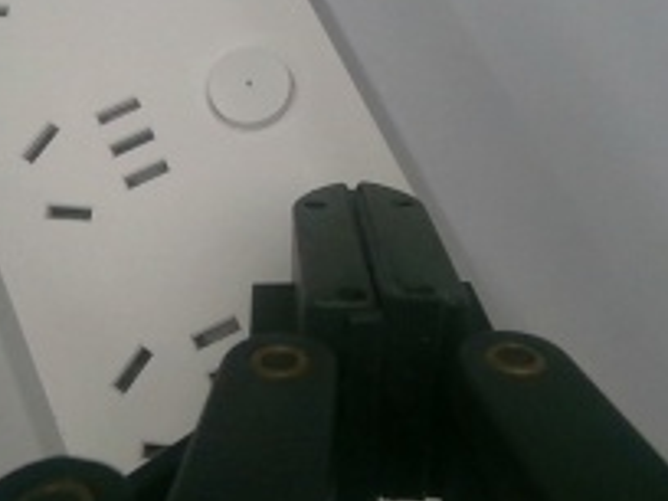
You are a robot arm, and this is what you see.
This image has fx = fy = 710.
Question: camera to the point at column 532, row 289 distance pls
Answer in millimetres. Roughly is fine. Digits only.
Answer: 148

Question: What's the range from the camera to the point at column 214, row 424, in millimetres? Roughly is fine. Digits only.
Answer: 61

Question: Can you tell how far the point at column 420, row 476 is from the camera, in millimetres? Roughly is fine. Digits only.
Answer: 78

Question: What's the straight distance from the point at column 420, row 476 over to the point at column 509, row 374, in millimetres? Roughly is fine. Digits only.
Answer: 17

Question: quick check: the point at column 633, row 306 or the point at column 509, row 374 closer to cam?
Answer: point at column 509, row 374

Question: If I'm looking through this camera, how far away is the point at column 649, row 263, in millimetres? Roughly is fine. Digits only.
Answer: 151

